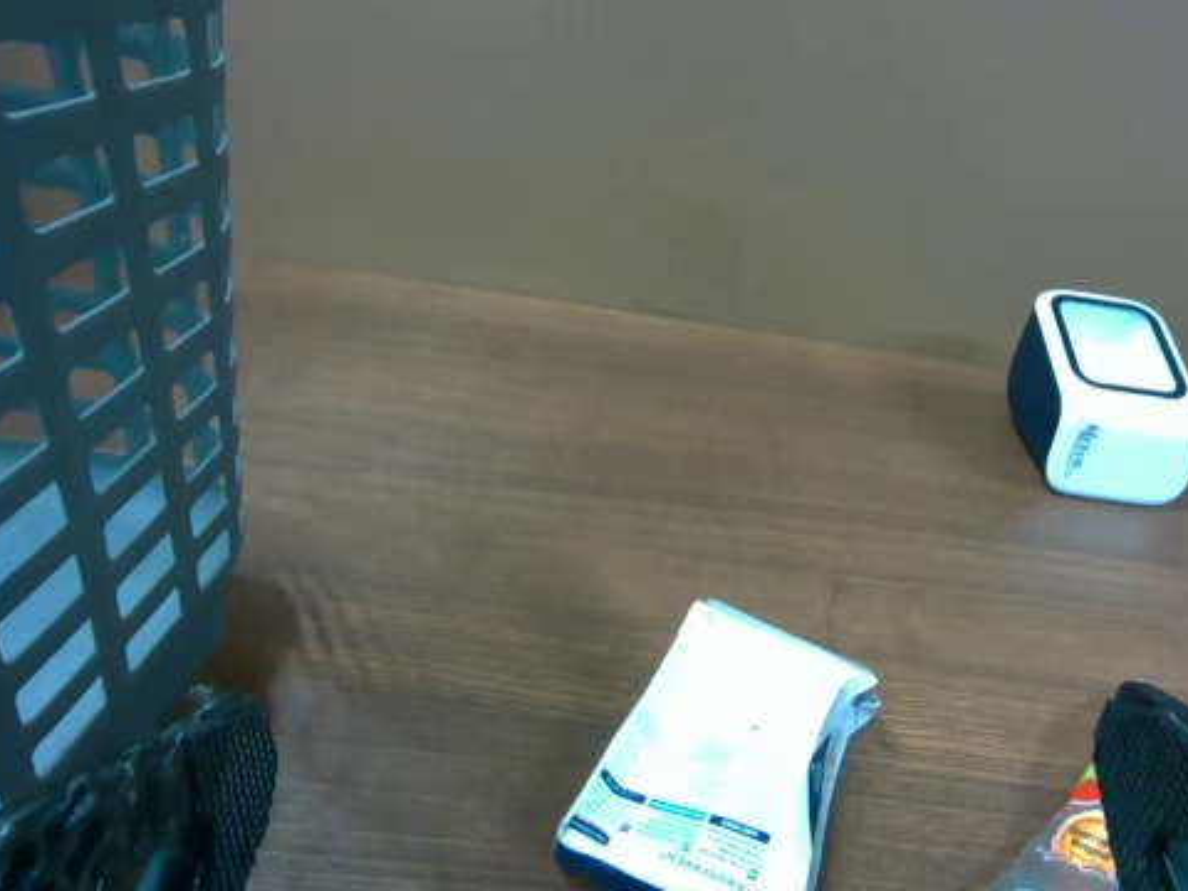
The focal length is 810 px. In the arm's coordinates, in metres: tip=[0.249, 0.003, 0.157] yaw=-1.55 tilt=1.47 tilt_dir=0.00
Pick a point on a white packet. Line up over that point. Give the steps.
White packet: at (701, 808)
Where the gripper would land: below the image
Offset right in the image: about 0.026 m
Offset up in the image: about 0.090 m
Image right, in the arm's axes = (cos(yaw), sin(yaw)) = (cos(-1.55), sin(-1.55)) = (0.021, -1.000)
Image up, in the arm's axes = (-sin(yaw), cos(yaw)) = (1.000, 0.021)
Move = offset right * image right + offset up * image up = 0.026 * (0.021, -1.000) + 0.090 * (1.000, 0.021) = (0.091, -0.024) m
Goal = tip + move = (0.249, 0.003) + (0.091, -0.024) = (0.340, -0.021) m
Length of the move = sqrt(0.091^2 + (-0.024)^2) = 0.094 m
Lined up before moving (within 0.02 m)? 0.094 >= 0.02, so no
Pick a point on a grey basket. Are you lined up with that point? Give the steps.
Grey basket: at (70, 469)
Where the gripper would land: below the image
Offset right in the image: about -0.141 m
Offset up in the image: about 0.094 m
Image right, in the arm's axes = (cos(yaw), sin(yaw)) = (cos(-1.55), sin(-1.55)) = (0.021, -1.000)
Image up, in the arm's axes = (-sin(yaw), cos(yaw)) = (1.000, 0.021)
Move = offset right * image right + offset up * image up = -0.141 * (0.021, -1.000) + 0.094 * (1.000, 0.021) = (0.091, 0.143) m
Goal = tip + move = (0.249, 0.003) + (0.091, 0.143) = (0.340, 0.146) m
Length of the move = sqrt(0.091^2 + 0.143^2) = 0.169 m
Lined up (within 0.02 m)? 0.169 >= 0.02, so no
